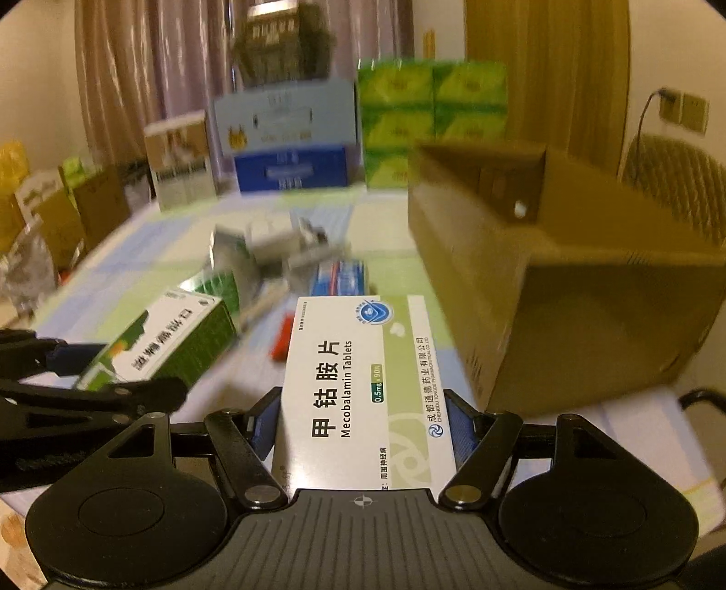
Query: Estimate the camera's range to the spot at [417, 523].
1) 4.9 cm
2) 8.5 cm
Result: 1) 4.9 cm
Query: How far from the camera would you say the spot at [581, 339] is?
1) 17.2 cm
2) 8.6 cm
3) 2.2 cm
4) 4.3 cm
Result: 1) 17.2 cm
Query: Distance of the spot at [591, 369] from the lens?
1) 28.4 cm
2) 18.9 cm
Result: 2) 18.9 cm
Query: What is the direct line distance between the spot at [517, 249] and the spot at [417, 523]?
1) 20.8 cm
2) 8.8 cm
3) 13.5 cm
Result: 3) 13.5 cm
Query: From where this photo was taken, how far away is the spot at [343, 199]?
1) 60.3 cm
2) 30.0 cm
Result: 1) 60.3 cm
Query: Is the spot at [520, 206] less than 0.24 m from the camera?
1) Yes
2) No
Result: 2) No
